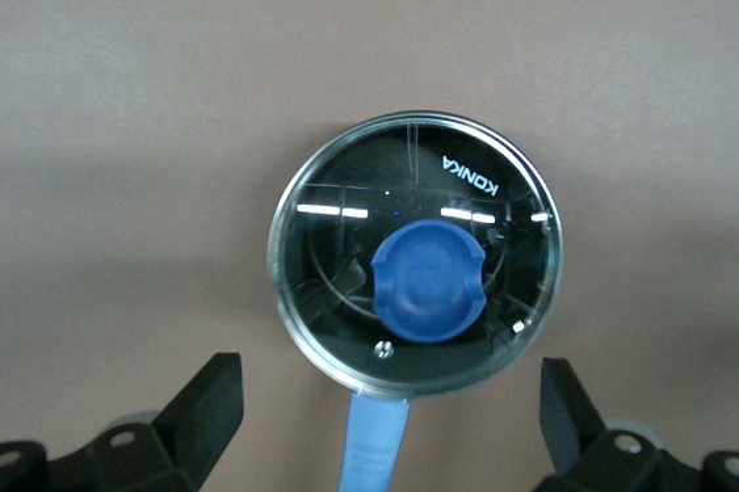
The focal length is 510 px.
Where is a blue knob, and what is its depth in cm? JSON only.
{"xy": [425, 282], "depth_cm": 25.3}
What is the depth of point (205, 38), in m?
0.353
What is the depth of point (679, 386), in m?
0.424
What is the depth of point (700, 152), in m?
0.402
